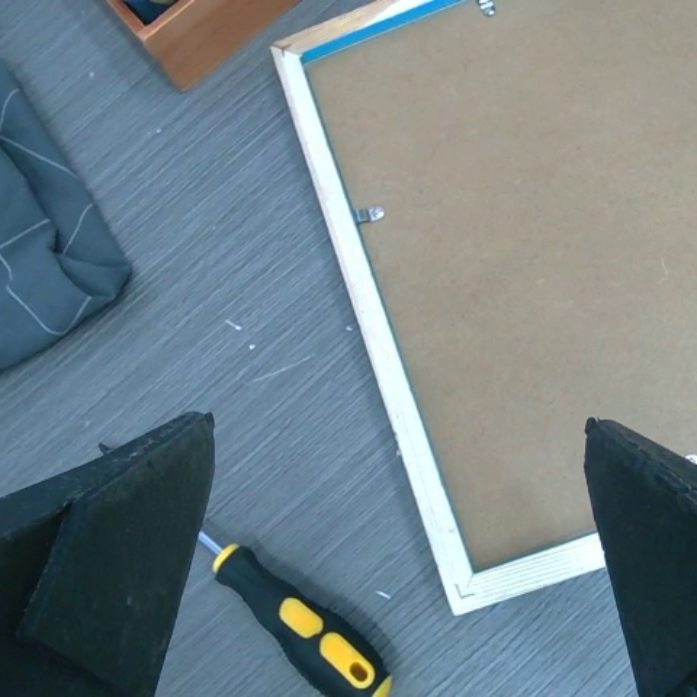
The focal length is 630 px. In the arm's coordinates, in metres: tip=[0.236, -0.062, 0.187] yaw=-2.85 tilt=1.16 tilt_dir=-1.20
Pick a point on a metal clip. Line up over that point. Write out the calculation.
Metal clip: at (368, 214)
Spot straight below the gripper: (464, 483)
Error right in the image ≈ -0.050 m
Error up in the image ≈ 0.151 m
Image right, in the arm's axes = (cos(yaw), sin(yaw)) = (cos(-2.85), sin(-2.85)) = (-0.958, -0.287)
Image up, in the arm's axes = (-sin(yaw), cos(yaw)) = (0.287, -0.958)
Move = error right · image right + error up · image up = -0.050 · (-0.958, -0.287) + 0.151 · (0.287, -0.958) = (0.091, -0.130) m
Target = tip + move = (0.236, -0.062) + (0.091, -0.130) = (0.327, -0.192) m
Distance to move = √(0.091² + (-0.130)²) = 0.159 m
Lined up before moving (within 0.02 m)? 0.159 ≥ 0.02, so no
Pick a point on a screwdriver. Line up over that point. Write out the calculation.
Screwdriver: at (333, 657)
Spot straight below the gripper: (464, 483)
Error right in the image ≈ -0.057 m
Error up in the image ≈ -0.077 m
Image right, in the arm's axes = (cos(yaw), sin(yaw)) = (cos(-2.85), sin(-2.85)) = (-0.958, -0.287)
Image up, in the arm's axes = (-sin(yaw), cos(yaw)) = (0.287, -0.958)
Move = error right · image right + error up · image up = -0.057 · (-0.958, -0.287) + (-0.077) · (0.287, -0.958) = (0.033, 0.090) m
Target = tip + move = (0.236, -0.062) + (0.033, 0.090) = (0.269, 0.028) m
Distance to move = √(0.033² + 0.090²) = 0.096 m
Lined up before moving (within 0.02 m)? 0.096 ≥ 0.02, so no
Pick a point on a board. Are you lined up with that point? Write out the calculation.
Board: at (687, 247)
Spot straight below the gripper: (464, 483)
Error right in the image ≈ 0.119 m
Error up in the image ≈ 0.119 m
Image right, in the arm's axes = (cos(yaw), sin(yaw)) = (cos(-2.85), sin(-2.85)) = (-0.958, -0.287)
Image up, in the arm's axes = (-sin(yaw), cos(yaw)) = (0.287, -0.958)
Move = error right · image right + error up · image up = 0.119 · (-0.958, -0.287) + 0.119 · (0.287, -0.958) = (-0.080, -0.148) m
Target = tip + move = (0.236, -0.062) + (-0.080, -0.148) = (0.156, -0.210) m
Distance to move = √((-0.080)² + (-0.148)²) = 0.168 m
Lined up (within 0.02 m)? 0.168 ≥ 0.02, so no
